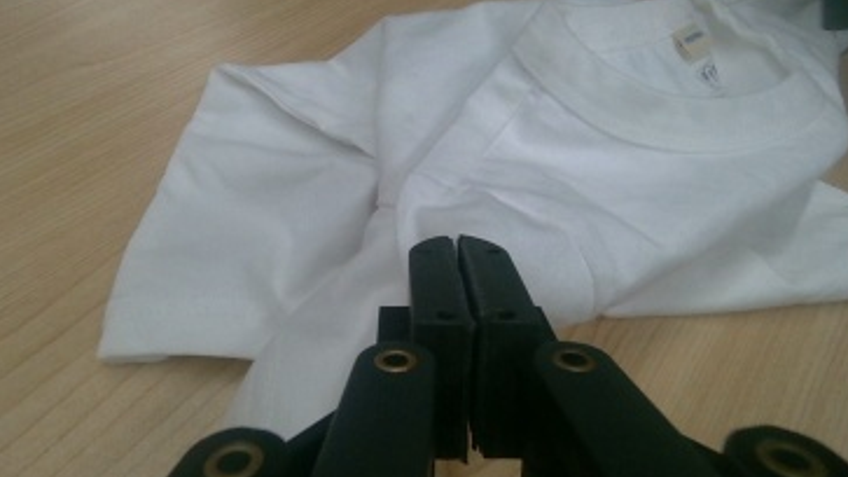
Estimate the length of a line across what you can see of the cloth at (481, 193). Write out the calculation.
True span: about 24.5 cm
Opposite edges: (117, 278), (845, 110)
Span in pixels = sqrt((845 - 117)^2 + (278 - 110)^2) = 747 px
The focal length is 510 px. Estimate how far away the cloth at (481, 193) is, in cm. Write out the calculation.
Distance from the camera = focal length * true span / span in pixels = 510 * 24.5 / 747 = 16.7 cm
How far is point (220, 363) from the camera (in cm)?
15.0
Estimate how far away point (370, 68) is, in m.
0.214
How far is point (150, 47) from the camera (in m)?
0.233
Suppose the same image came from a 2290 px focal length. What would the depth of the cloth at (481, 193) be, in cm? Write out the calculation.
Distance from the camera = focal length * true span / span in pixels = 2290 * 24.5 / 747 = 75.1 cm
